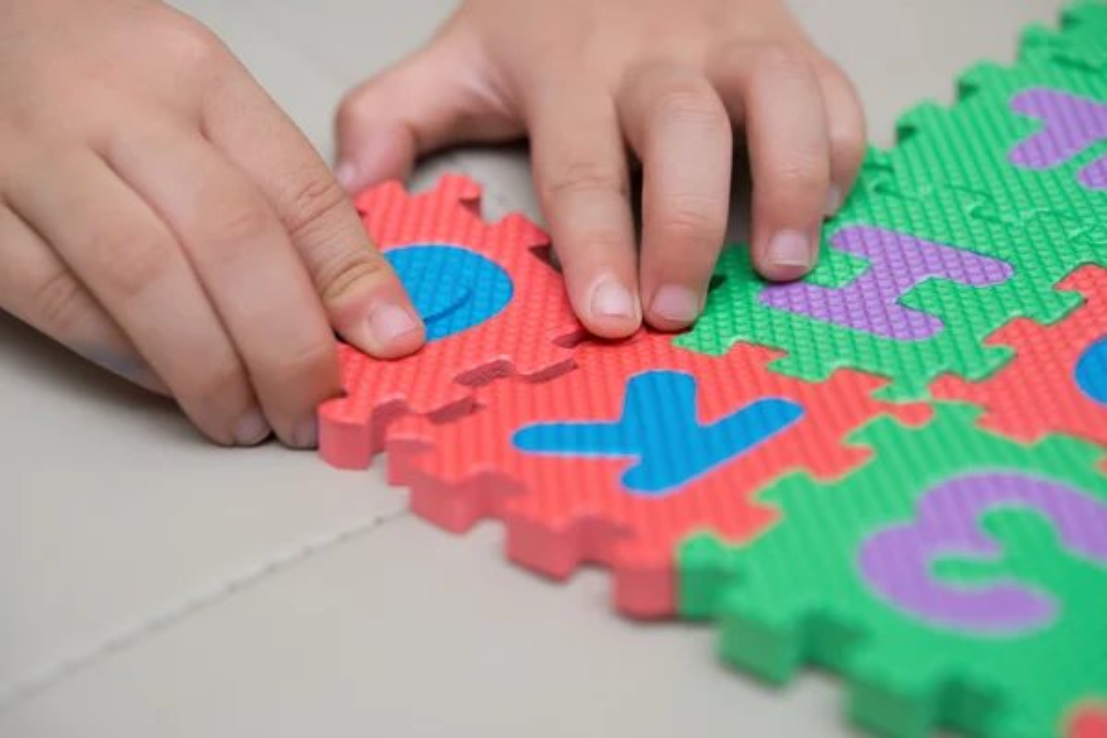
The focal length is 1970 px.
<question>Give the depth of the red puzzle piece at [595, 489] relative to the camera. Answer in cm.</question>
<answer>approximately 27.0 centimeters</answer>
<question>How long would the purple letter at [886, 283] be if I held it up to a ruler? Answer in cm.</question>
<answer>approximately 4.1 centimeters</answer>
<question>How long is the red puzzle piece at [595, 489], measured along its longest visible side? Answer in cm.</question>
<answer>approximately 7.5 centimeters</answer>
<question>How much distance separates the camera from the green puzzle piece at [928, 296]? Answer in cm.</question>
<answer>approximately 31.0 centimeters</answer>
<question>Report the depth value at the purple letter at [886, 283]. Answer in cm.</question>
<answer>approximately 31.5 centimeters</answer>
